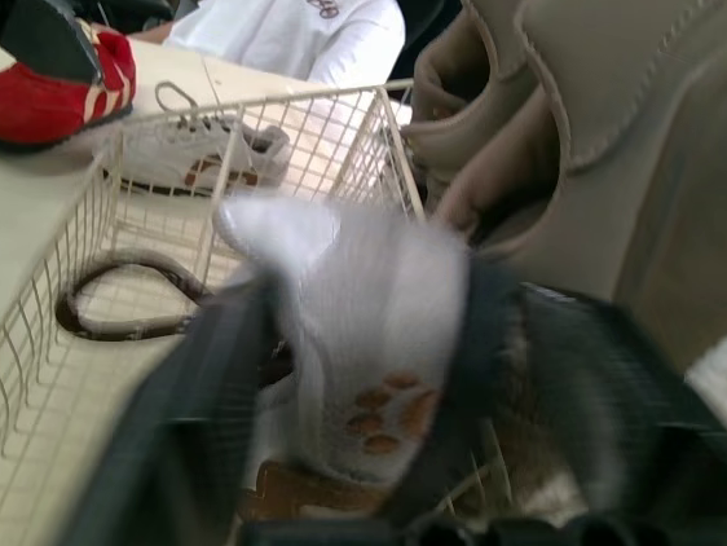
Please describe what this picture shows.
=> A blurred gripper is positioned at a white cloth item with an orange paw-print design above a cream wire basket, with several shoes nearby and a person in a white top in the background.
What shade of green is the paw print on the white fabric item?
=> It is orange-brown, not green.
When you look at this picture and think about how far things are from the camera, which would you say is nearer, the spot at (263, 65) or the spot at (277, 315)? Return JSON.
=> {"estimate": "spot at (277, 315)"}
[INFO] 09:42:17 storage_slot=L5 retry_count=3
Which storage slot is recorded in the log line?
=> The recorded storage slot is L5.
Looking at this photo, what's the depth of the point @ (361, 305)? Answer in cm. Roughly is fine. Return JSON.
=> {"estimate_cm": 9}
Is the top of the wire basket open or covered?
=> Open.
